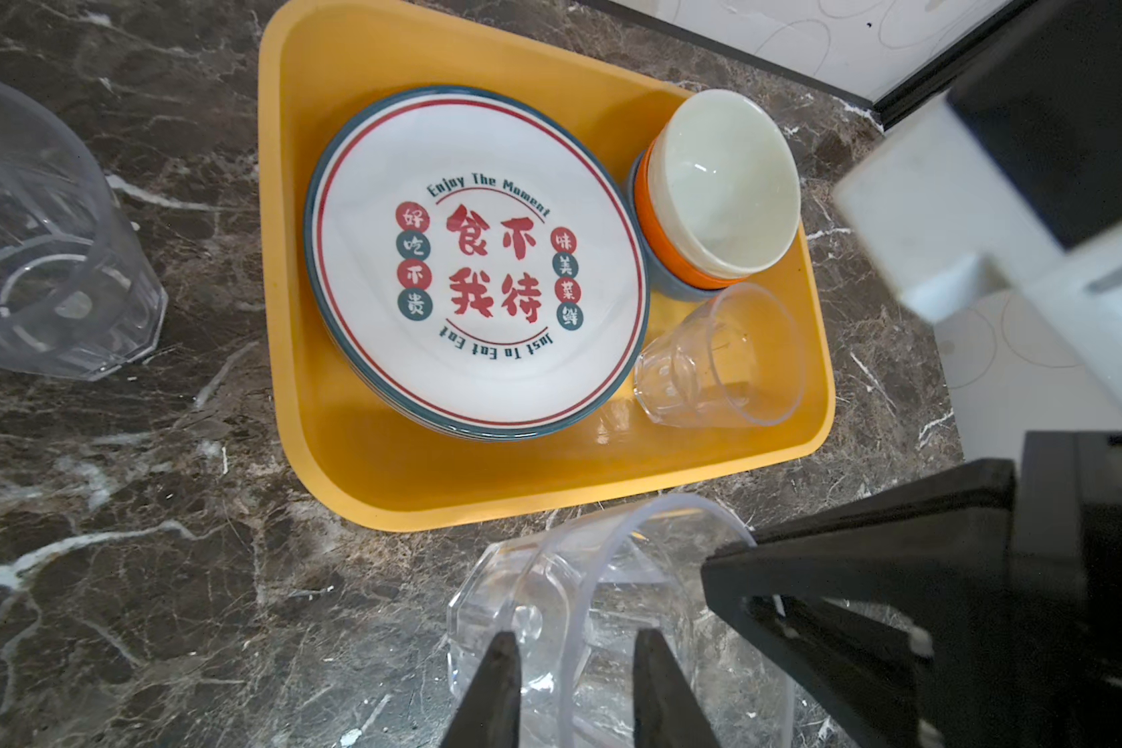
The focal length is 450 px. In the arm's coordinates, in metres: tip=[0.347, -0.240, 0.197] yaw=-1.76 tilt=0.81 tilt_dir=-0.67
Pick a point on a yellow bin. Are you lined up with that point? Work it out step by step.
Yellow bin: pixel (375, 62)
Where the gripper would land if it went straight down: (427, 572)
Offset right in the picture ≈ -0.054 m
Offset up in the picture ≈ 0.253 m
Picture right, in the arm's axes = (cos(yaw), sin(yaw)) = (cos(-1.76), sin(-1.76)) = (-0.188, -0.982)
Picture up, in the arm's axes = (-sin(yaw), cos(yaw)) = (0.982, -0.188)
Move = offset right · picture right + offset up · picture up = -0.054 · (-0.188, -0.982) + 0.253 · (0.982, -0.188) = (0.259, 0.005) m
Goal = tip + move = (0.347, -0.240) + (0.259, 0.005) = (0.606, -0.235) m
Length of the move = √(0.259² + 0.005²) = 0.259 m
Lined up (within 0.02 m)? 0.259 ≥ 0.02, so no
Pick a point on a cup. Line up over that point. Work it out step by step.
Cup: pixel (696, 363)
Where the gripper would land if it went straight down: (427, 572)
Offset right in the picture ≈ 0.133 m
Offset up in the picture ≈ 0.111 m
Picture right, in the arm's axes = (cos(yaw), sin(yaw)) = (cos(-1.76), sin(-1.76)) = (-0.188, -0.982)
Picture up, in the arm's axes = (-sin(yaw), cos(yaw)) = (0.982, -0.188)
Move = offset right · picture right + offset up · picture up = 0.133 · (-0.188, -0.982) + 0.111 · (0.982, -0.188) = (0.084, -0.151) m
Goal = tip + move = (0.347, -0.240) + (0.084, -0.151) = (0.431, -0.391) m
Length of the move = √(0.084² + (-0.151)²) = 0.173 m
Lined up before moving (within 0.02 m)? 0.173 ≥ 0.02, so no
